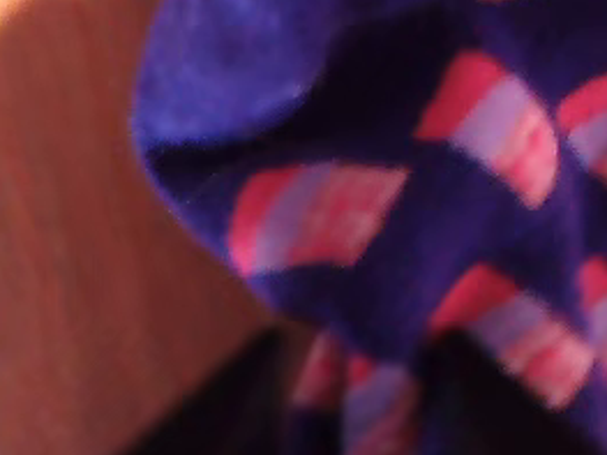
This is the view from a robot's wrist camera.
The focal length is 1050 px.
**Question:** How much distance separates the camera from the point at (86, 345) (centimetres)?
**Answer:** I'd say 16.9 cm.

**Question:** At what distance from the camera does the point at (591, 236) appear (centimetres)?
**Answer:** 13.3 cm or so.

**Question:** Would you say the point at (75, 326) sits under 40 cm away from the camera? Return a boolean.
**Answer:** true

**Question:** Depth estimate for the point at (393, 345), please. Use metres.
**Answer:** It's 0.118 m away.

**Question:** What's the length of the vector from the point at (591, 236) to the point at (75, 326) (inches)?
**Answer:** Estimated: 3.2 in.

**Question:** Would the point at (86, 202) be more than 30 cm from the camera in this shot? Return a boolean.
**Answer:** false

